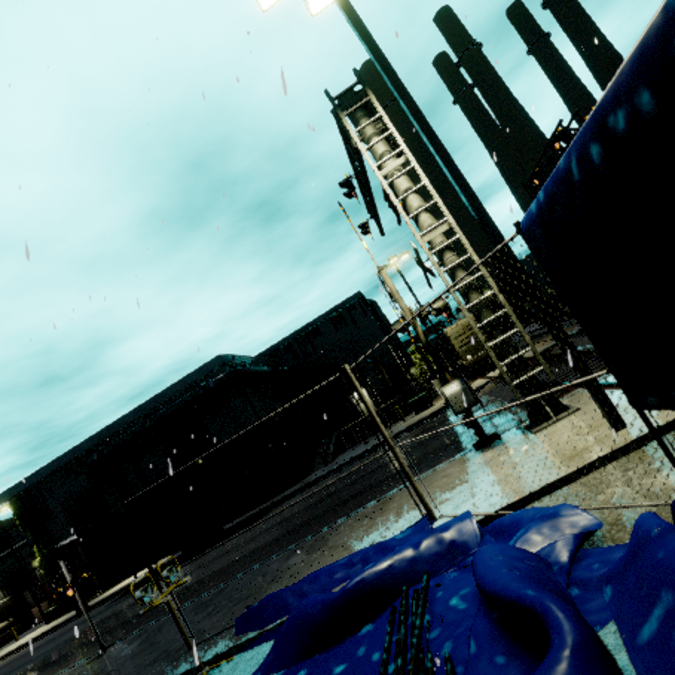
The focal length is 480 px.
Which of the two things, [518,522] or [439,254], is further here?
[439,254]

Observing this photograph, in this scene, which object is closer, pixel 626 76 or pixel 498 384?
pixel 626 76

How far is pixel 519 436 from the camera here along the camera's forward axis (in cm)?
1054

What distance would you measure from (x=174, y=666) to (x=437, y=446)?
1111 centimetres

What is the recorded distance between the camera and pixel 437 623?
4.70 metres

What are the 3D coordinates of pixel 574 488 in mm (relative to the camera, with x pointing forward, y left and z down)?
(6575, -3292, 2119)

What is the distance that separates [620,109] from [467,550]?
17.5 ft

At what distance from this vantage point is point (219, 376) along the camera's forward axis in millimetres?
33257

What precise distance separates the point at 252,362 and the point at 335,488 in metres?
19.6

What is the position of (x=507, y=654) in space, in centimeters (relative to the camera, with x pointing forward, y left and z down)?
(369, -135, 254)

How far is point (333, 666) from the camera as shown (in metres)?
5.24

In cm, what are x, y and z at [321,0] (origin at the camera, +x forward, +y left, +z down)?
(989, 33, -670)

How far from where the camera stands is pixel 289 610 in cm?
755

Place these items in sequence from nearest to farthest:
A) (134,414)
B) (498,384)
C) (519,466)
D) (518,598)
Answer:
(518,598), (519,466), (498,384), (134,414)

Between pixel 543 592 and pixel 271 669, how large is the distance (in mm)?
4321

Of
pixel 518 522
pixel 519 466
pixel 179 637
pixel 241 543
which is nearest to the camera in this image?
pixel 518 522

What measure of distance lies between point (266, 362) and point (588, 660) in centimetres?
4105

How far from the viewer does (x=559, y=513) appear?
17.7ft

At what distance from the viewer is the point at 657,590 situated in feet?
10.9

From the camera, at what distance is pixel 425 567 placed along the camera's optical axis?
603cm

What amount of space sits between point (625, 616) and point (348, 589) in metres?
3.35

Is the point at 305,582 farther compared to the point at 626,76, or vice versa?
the point at 305,582

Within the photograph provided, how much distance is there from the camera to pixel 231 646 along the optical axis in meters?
7.55
